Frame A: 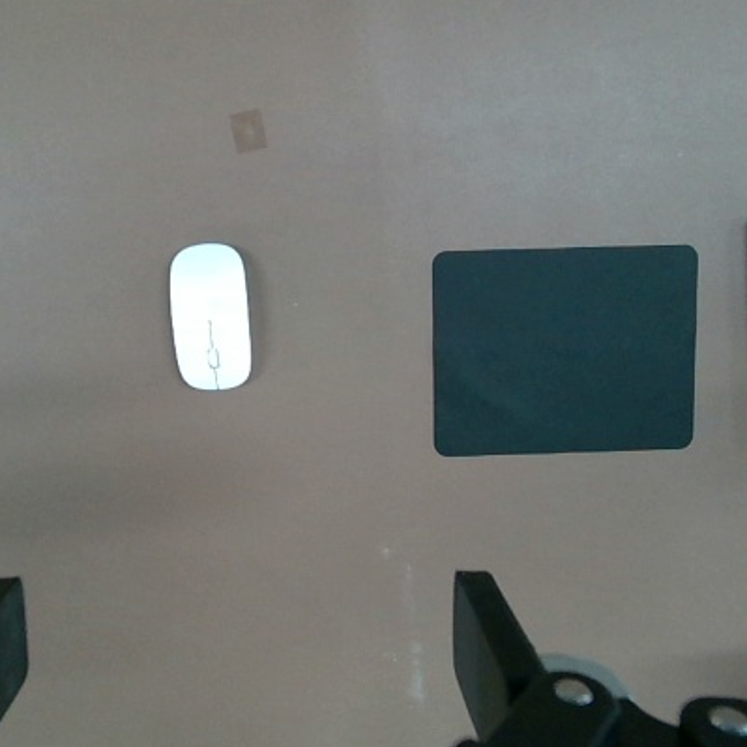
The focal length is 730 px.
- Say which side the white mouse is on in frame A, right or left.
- Left
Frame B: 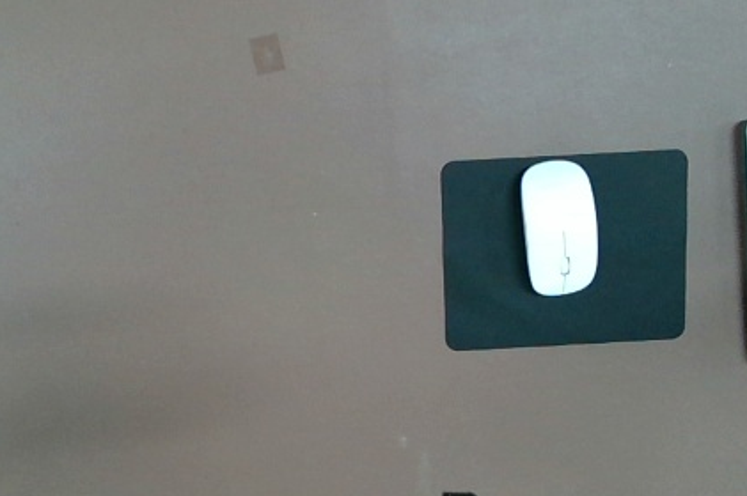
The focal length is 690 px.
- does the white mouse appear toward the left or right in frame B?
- Right
